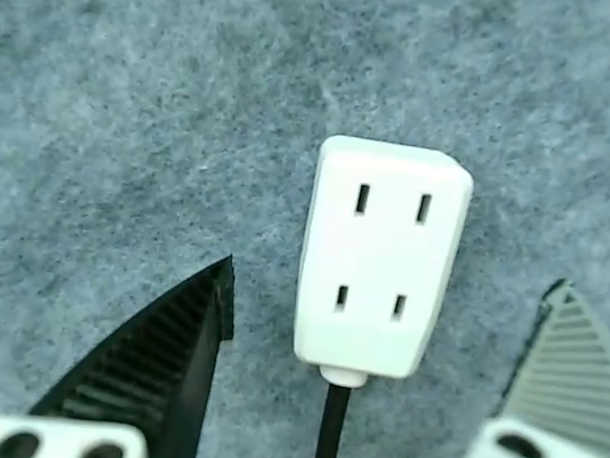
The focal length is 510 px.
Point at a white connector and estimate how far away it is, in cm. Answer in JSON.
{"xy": [390, 201], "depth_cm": 10.3}
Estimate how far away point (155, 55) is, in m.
0.112
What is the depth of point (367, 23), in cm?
10.9
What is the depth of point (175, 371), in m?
0.092
